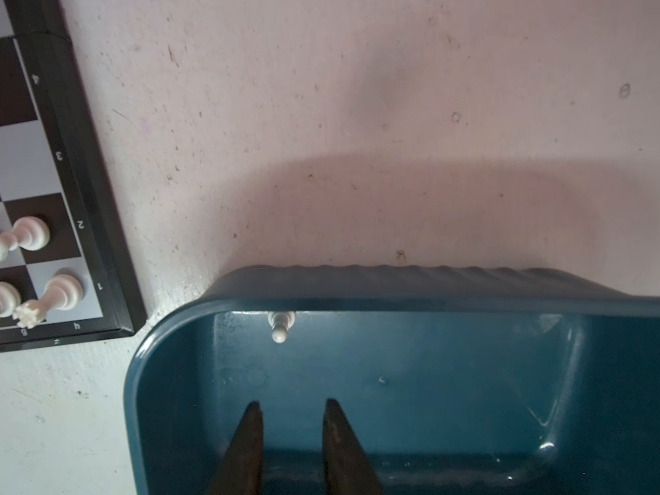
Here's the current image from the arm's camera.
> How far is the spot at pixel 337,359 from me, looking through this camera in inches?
approximately 7.5 inches
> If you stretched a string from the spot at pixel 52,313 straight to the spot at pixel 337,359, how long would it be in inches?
approximately 6.3 inches
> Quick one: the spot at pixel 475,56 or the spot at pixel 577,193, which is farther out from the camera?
the spot at pixel 577,193
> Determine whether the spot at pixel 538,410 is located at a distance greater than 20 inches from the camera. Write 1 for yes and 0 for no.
0
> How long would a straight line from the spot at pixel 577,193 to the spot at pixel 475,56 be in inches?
approximately 3.3 inches
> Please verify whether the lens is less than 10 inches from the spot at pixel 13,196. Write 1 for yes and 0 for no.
1
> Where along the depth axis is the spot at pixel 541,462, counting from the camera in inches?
approximately 8.7 inches
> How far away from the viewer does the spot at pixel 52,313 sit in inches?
approximately 6.0 inches
